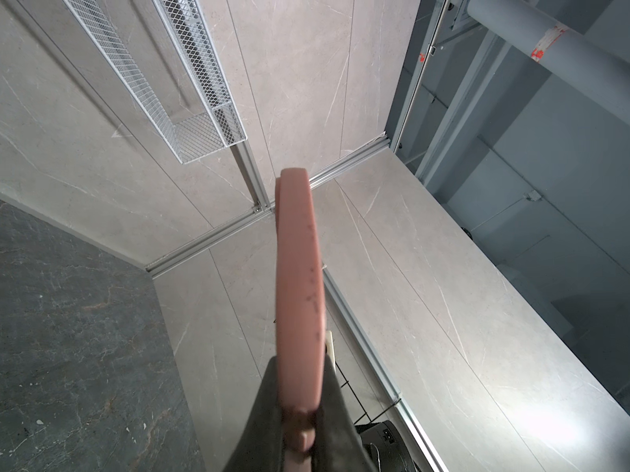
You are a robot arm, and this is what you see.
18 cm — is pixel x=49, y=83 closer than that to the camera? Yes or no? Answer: No
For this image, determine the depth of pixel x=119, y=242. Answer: Roughly 67.1 cm.
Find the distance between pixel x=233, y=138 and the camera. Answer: It's 48.3 cm away.
